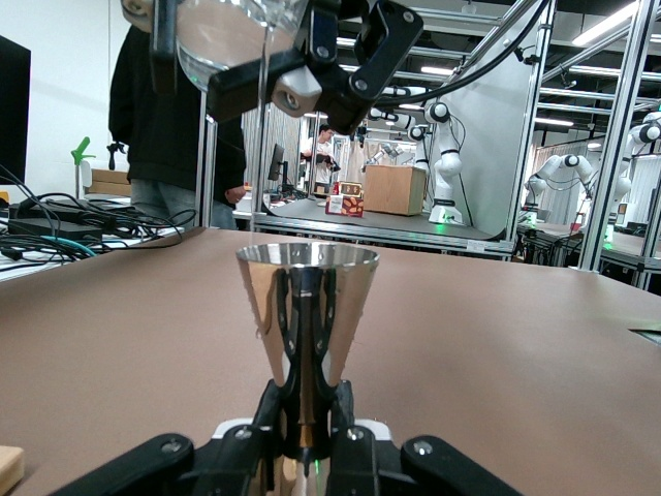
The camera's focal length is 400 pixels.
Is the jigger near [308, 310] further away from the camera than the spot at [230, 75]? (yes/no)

No.

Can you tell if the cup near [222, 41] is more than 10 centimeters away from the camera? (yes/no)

Yes.

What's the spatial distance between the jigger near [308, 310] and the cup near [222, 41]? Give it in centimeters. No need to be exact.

Around 20 centimeters.

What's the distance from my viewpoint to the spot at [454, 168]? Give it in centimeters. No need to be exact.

Around 238 centimeters.

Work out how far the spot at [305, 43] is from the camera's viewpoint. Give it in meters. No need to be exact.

Around 0.25 meters.

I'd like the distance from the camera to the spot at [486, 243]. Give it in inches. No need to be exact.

Around 70 inches.

